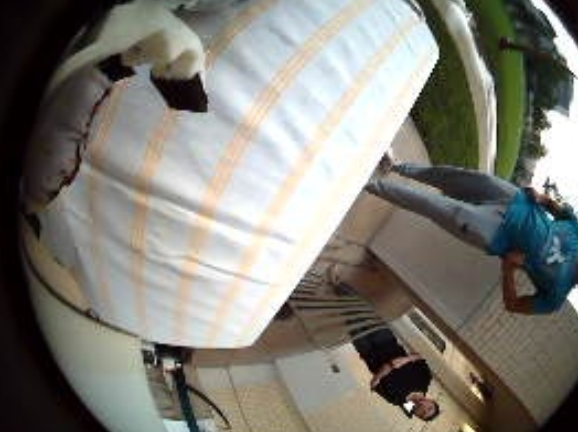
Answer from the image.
Query: Report the point-to-point distance between the spot at 259,250 and the spot at 239,137.
A: 6 cm
B: 27 cm
C: 13 cm
Result: C
Query: Report the point-to-point distance between the spot at 362,212 and the spot at 215,192.
A: 83 cm
B: 135 cm
Result: B
Query: Report the point-to-point distance between the spot at 459,155 and the spot at 433,309.
A: 335 cm
B: 221 cm
Result: B
Query: What's the range from the camera to the spot at 362,212?
A: 132 cm
B: 228 cm
C: 76 cm
Result: A
Query: Which object has the greater depth, the spot at 259,250 or the spot at 215,192?
A: the spot at 215,192
B: the spot at 259,250
Result: B
